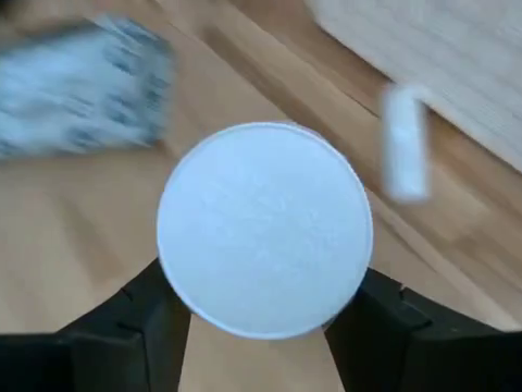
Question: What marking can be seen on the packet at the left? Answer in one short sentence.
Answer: It has a repeated pattern of darker blurry marks.

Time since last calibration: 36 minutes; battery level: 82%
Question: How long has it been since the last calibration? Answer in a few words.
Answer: 36 minutes

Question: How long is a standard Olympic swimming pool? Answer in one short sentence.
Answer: A standard Olympic swimming pool is 50 metres long.

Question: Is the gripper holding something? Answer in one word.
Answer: Yes

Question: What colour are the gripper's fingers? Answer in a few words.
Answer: Black

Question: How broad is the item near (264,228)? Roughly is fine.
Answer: 2 inches.

